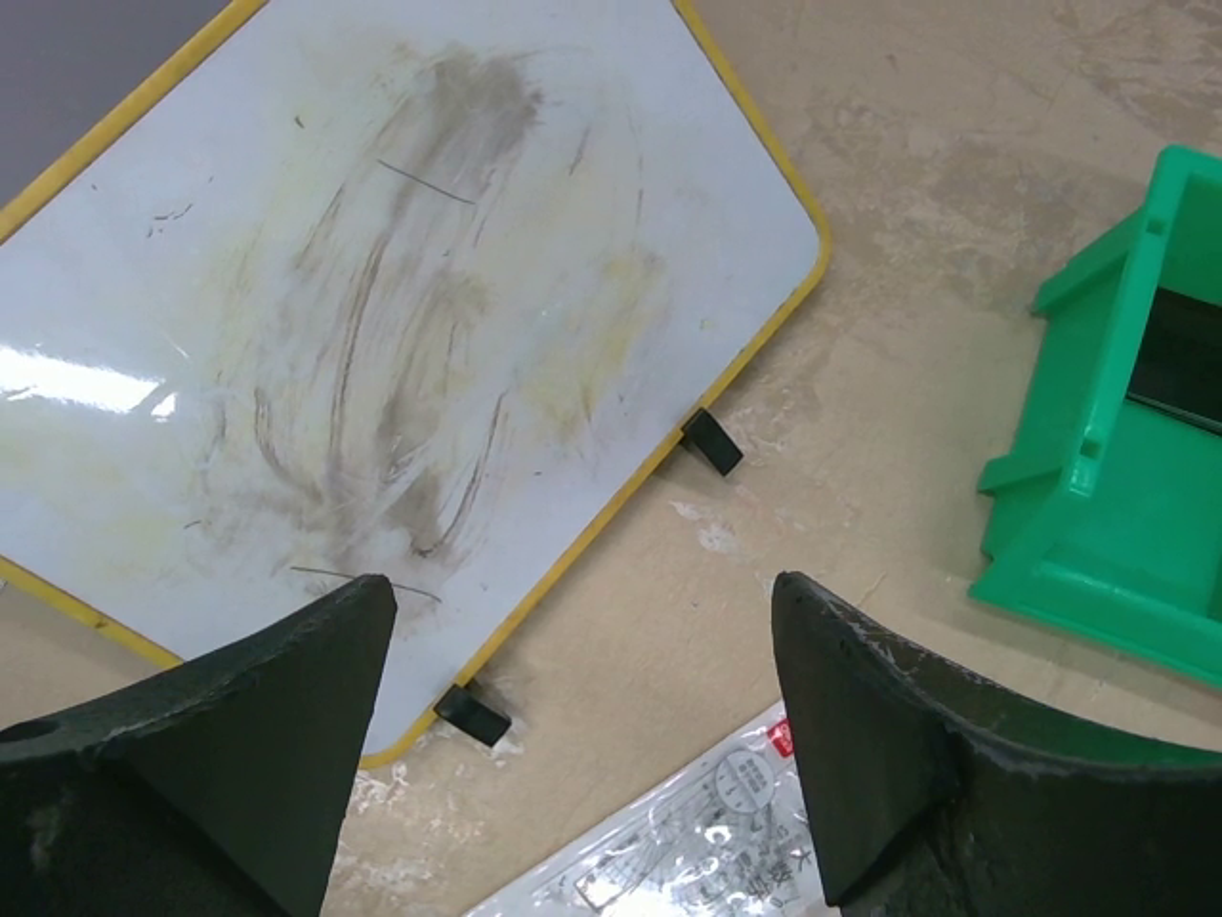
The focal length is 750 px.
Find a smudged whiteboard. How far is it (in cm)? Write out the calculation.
Pixel: (379, 306)
Endpoints: (151, 111), (599, 518)
Size in pixels = √((599 - 151)² + (518 - 111)²) = 605 px
Physical size ≈ 20.1 cm
Depth = focal length · physical size / size in pixels = 750 · 20.1 / 605 = 24.9 cm
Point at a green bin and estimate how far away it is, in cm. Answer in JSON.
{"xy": [1104, 524], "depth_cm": 33.0}
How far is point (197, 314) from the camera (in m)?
0.229
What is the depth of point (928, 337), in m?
0.346
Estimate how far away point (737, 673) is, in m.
0.321
